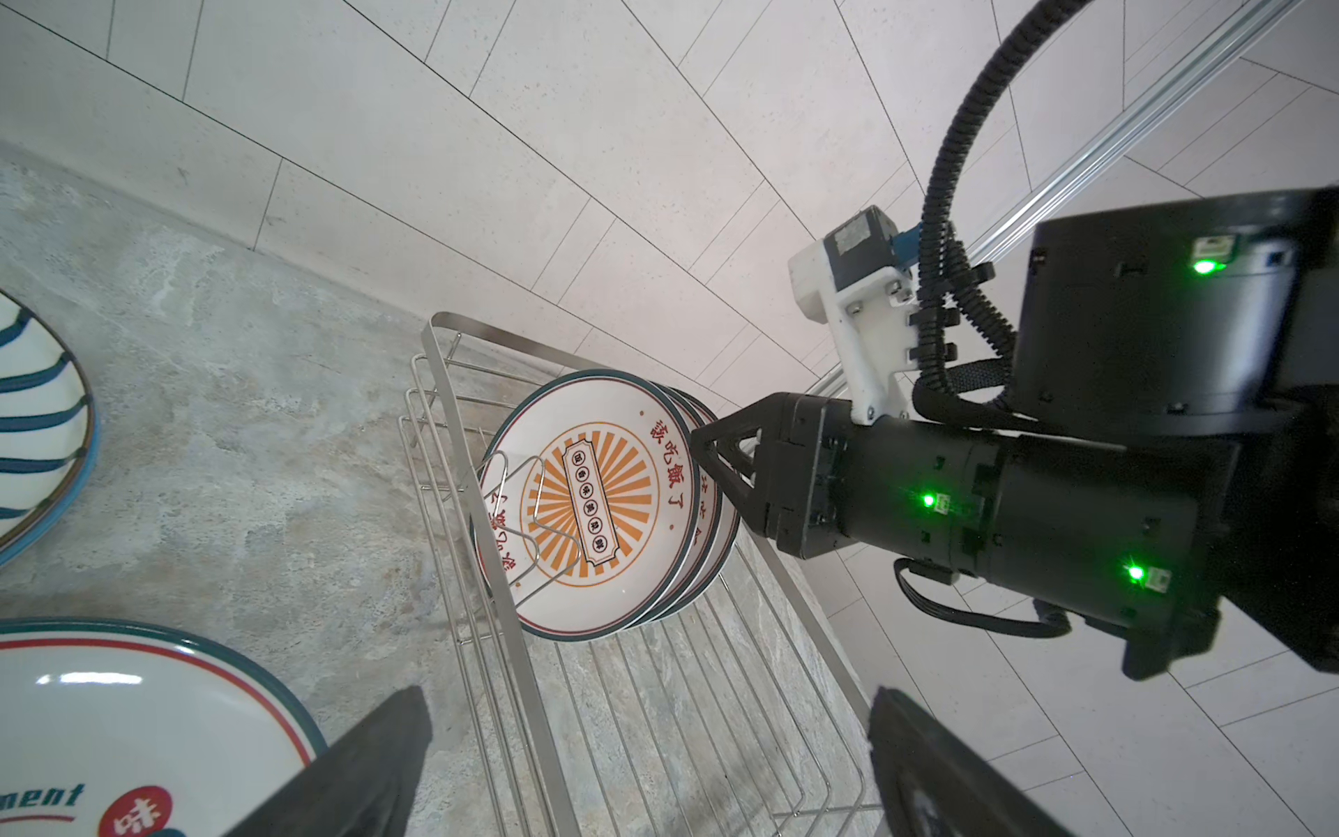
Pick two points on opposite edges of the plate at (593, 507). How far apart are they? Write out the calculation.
Real size ≈ 17.7 cm
Edge pixels: (564, 376), (626, 625)
Apparent size = √((626 - 564)² + (625 - 376)²) = 257 px
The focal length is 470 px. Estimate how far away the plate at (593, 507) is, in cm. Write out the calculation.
Distance = focal length × real size / apparent size = 470 × 17.7 / 257 = 32.4 cm
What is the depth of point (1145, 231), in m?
0.123
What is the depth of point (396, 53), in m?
0.363
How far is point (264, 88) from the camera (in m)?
0.352
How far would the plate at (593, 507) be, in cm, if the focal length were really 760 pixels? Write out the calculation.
Distance = focal length × real size / apparent size = 760 × 17.7 / 257 = 52.3 cm
